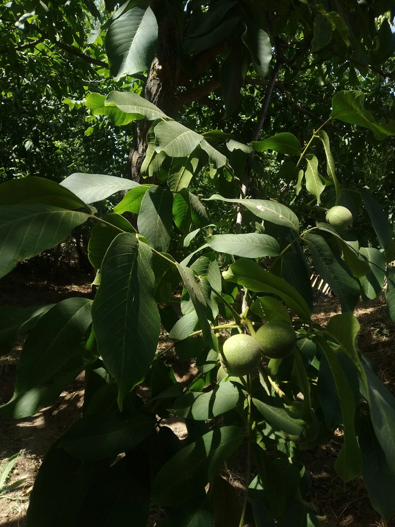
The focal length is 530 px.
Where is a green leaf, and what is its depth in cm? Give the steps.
Pixel: (126, 312)
Endpoints: (121, 407), (127, 233)
Apparent span = sqrt((127 - 121)^2 + (407 - 233)^2) = 174 px
Physical span: about 15.1 cm
Distance = focal length * physical span / apparent span = 530 * 15.1 / 174 = 46.0 cm
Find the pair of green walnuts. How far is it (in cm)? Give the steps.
Pixel: (255, 348)
Endpoints: (218, 372), (294, 331)
Apparent span = sqrt((294 - 218)^2 + (372 - 331)^2) = 86 px
Physical span: about 8.9 cm
Distance = focal length * physical span / apparent span = 530 * 8.9 / 86 = 54.8 cm
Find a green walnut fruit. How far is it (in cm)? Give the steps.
Pixel: (239, 355)
Endpoints: (228, 374), (251, 336)
Apparent span = sqrt((251 - 228)^2 + (374 - 336)^2) = 44 px
Physical span: about 4.6 cm
Distance = focal length * physical span / apparent span = 530 * 4.6 / 44 = 55.4 cm
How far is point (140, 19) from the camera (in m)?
0.74
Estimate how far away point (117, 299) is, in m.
0.46
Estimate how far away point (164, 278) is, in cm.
61.9
